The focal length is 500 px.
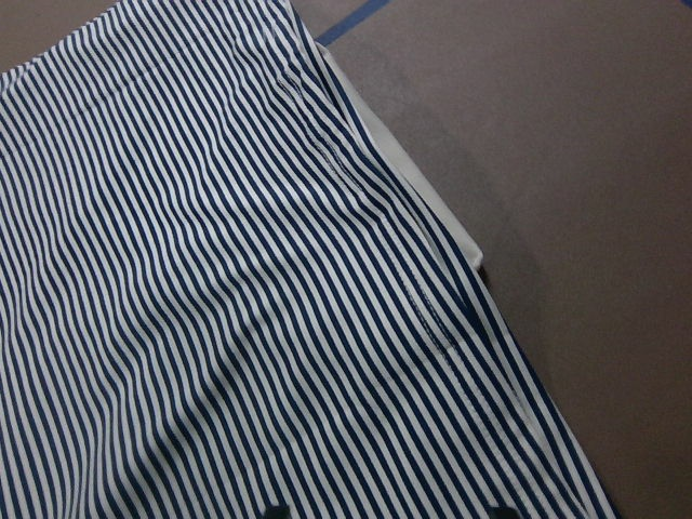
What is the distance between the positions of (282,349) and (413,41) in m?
0.194

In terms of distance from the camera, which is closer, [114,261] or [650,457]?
[650,457]

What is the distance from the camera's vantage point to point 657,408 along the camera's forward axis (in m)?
0.212

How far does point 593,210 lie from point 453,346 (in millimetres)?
96

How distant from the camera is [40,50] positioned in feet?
1.230

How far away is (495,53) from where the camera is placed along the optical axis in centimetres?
28.0

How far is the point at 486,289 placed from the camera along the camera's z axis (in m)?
0.236

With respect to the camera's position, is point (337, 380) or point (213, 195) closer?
point (337, 380)

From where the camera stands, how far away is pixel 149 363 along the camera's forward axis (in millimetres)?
274

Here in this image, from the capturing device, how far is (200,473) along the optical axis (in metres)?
0.249

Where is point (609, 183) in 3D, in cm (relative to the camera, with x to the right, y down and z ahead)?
(12.8, -3.7, 24.5)

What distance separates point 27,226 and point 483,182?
0.286m

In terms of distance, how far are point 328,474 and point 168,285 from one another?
13.5cm

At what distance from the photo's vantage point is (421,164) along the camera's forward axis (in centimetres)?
27.1

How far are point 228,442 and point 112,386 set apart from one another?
0.077 meters

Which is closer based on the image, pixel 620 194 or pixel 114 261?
pixel 620 194

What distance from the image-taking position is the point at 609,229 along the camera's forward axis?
23.8cm

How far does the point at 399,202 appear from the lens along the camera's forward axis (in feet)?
0.858

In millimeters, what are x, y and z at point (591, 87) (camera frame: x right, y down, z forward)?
(128, -89, 261)

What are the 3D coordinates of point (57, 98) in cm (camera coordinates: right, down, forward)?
(-20.2, -11.1, 34.8)

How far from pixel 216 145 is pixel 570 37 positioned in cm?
21.1

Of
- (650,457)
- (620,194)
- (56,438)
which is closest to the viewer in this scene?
(650,457)

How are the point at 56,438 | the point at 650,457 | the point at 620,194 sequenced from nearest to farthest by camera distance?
1. the point at 650,457
2. the point at 620,194
3. the point at 56,438
